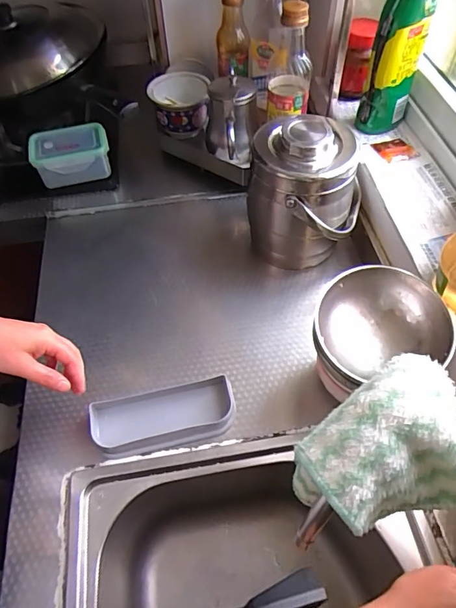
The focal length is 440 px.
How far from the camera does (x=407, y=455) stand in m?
0.236

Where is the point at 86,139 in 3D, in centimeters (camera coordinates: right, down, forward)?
(-27.0, -31.2, 82.7)

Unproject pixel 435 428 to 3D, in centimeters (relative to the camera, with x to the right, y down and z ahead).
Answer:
(11.1, 6.7, 23.3)

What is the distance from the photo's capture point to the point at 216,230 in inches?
32.72

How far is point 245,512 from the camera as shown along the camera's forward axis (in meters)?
0.657

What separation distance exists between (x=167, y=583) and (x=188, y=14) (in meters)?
0.993

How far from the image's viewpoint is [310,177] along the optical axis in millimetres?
587

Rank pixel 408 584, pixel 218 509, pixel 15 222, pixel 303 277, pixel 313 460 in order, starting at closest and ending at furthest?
pixel 313 460
pixel 408 584
pixel 218 509
pixel 303 277
pixel 15 222

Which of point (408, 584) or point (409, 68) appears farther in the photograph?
point (409, 68)

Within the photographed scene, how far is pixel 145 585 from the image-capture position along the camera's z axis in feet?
2.049

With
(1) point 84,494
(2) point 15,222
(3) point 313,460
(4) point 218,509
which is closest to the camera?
(3) point 313,460

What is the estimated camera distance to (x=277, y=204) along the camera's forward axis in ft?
2.044

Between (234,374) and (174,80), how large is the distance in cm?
63.4

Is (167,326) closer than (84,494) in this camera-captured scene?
No

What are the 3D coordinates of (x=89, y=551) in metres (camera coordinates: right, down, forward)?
(-0.159, 0.283, 0.498)

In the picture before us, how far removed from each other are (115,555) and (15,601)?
140 mm

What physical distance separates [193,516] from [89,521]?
0.191 metres

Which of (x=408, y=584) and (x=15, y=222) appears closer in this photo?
(x=408, y=584)

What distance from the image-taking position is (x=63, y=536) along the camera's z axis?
50.2 cm

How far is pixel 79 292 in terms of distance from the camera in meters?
0.727

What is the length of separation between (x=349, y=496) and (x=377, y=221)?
0.536m

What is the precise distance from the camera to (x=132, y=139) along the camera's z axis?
0.957m

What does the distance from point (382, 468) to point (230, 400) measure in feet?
1.169
